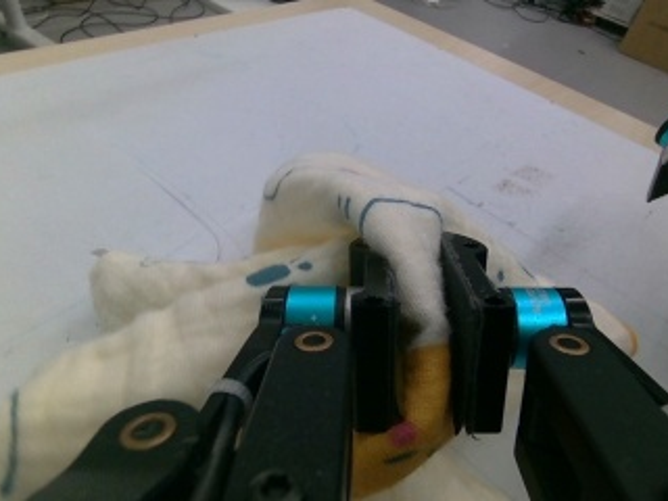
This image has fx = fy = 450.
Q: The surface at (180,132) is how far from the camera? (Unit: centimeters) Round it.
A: 29 cm
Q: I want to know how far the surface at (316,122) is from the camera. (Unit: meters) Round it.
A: 0.33 m
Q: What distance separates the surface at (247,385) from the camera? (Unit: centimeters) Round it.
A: 7 cm
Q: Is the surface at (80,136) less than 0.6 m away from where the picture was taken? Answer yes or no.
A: yes
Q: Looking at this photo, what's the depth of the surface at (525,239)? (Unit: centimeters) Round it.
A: 27 cm
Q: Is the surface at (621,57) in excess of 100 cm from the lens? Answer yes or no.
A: yes
